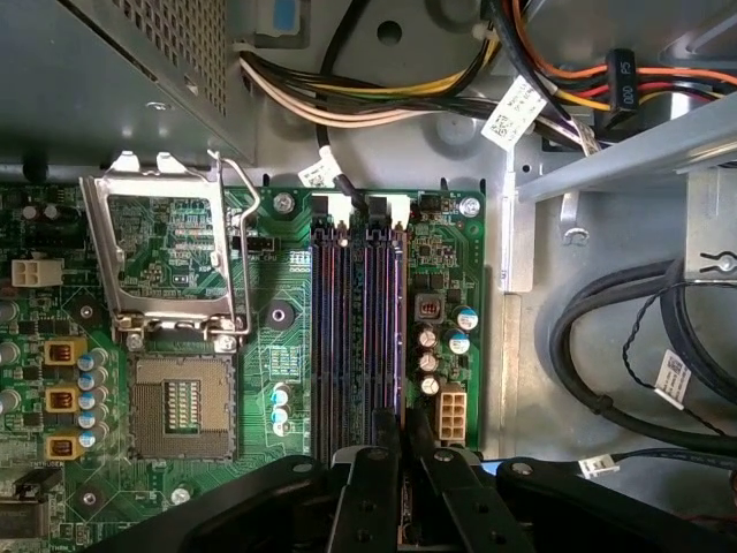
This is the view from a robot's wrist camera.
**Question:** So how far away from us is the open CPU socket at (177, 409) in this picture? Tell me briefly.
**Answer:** About 17.8 cm from the camera.

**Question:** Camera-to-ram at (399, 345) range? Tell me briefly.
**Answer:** I'd say 16.4 cm.

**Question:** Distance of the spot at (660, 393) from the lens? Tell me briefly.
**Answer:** Roughly 18.4 cm.

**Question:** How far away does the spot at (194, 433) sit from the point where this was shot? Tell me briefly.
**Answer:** I'd say 17.8 cm.

